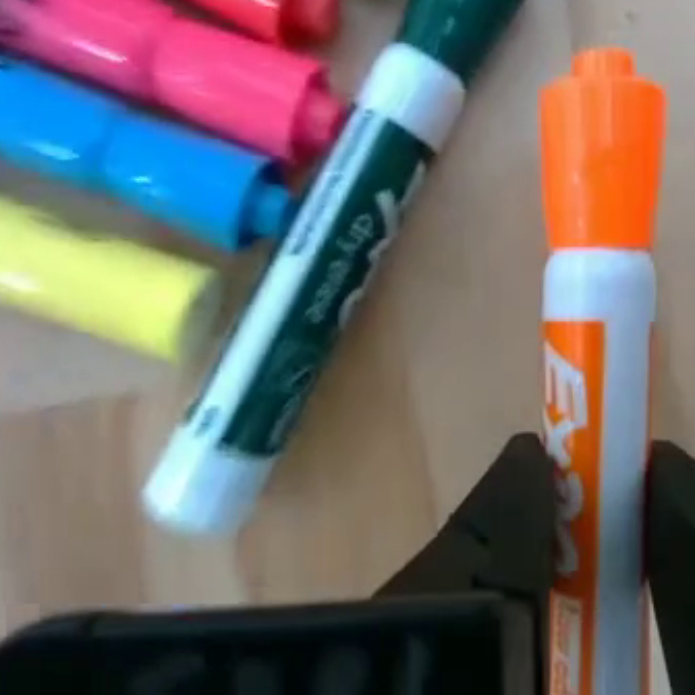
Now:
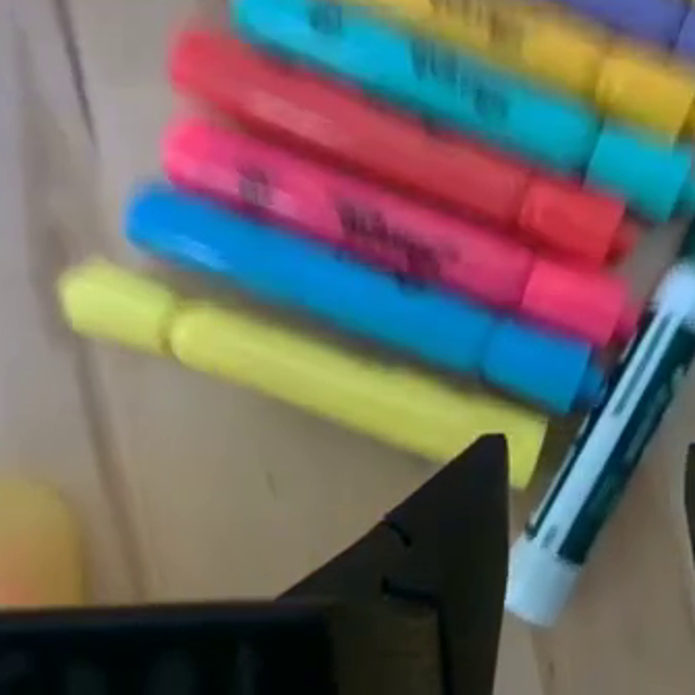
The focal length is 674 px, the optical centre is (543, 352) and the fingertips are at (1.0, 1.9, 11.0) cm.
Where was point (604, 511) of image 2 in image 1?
[285, 386]
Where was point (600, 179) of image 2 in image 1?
out of view
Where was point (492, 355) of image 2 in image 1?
[117, 162]
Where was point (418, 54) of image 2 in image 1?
out of view
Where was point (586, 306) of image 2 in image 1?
[248, 91]
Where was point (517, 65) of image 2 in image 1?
out of view
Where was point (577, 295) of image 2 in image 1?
[234, 75]
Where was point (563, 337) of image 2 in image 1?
[217, 137]
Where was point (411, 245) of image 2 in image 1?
out of view
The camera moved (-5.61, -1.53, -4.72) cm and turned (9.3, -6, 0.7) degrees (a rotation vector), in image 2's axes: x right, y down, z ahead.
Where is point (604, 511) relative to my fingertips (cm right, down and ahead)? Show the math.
In image 1: (285, 386)
Lens distortion: small
Corrected for the turn = (285, 386) rotated by (-9.3, 6, -0.7) degrees = (360, 497)
Parallax in x = 360 - 604 = -244 px
Pixels from centre = 360 - 543 = -183 px
Depth = (focal length · move right - pixels from centre · move ahead) / parallax = (674 · (-5.61) - (-183) · (-4.72)) / (-244) = (-3781.14 - 863.76) / (-244) = -4644.9 / (-244) = 19.0 cm
Right of the camera = (x - centre x) · depth / focal length = (604 - 543) · 19.0 / 674 = 1.7 cm
Down from the camera = (y - centre y) · depth / focal length = (511 - 352) · 19.0 / 674 = 4.5 cm
Offset = (right, down, depth) - fingertips = (1.7, 4.5, 19.0) - (1.0, 1.9, 11.0) = (0.7, 2.6, 8.0) cm
Between the fingers? no
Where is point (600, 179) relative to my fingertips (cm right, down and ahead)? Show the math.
In image 1: out of view, so can't triangulate
Depth ≈ 19.3 cm
Right of the camera = (x - centre x) · depth / focal length = (600 - 543) · 19.3 / 674 = 1.6 cm
Down from the camera = (y - centre y) · depth / focal length = (179 - 352) · 19.3 / 674 = -5.0 cm
Offset = (right, down, depth) - fingertips = (1.6, -5.0, 19.3) - (1.0, 1.9, 11.0) = (0.6, -6.9, 8.3) cm
Between the fingers? no
